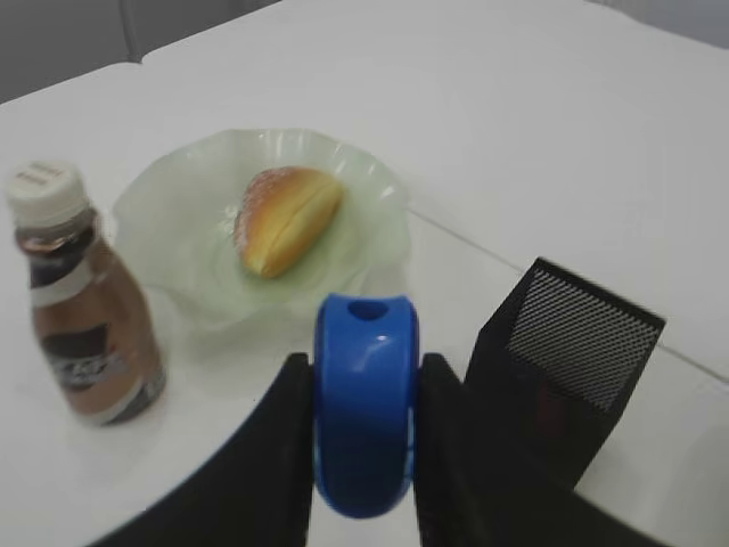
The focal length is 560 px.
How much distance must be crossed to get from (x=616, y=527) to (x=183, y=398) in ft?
1.116

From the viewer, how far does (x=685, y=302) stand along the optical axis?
443 millimetres

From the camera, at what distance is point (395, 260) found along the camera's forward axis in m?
0.405

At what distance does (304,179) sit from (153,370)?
181 mm

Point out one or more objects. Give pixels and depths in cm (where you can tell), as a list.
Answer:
- blue plastic pencil sharpener [365, 400]: 10.2 cm
- black mesh pen holder [570, 365]

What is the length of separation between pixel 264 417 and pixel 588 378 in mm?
286

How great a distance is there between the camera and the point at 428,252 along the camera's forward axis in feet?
1.554

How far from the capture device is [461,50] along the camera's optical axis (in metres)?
0.755

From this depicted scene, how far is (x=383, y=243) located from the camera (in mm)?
426

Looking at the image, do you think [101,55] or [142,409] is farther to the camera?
[101,55]

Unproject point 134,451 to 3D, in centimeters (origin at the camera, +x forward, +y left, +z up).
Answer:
(33.5, 13.8, -11.9)

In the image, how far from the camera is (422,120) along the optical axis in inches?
24.63

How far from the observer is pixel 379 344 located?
0.342ft

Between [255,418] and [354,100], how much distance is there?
598 mm

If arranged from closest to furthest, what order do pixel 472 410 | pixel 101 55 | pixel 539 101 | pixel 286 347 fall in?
pixel 472 410, pixel 286 347, pixel 539 101, pixel 101 55

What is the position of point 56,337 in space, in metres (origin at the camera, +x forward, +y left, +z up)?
(0.284, 0.156, -0.043)

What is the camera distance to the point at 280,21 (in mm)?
808

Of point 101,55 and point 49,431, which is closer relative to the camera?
point 49,431
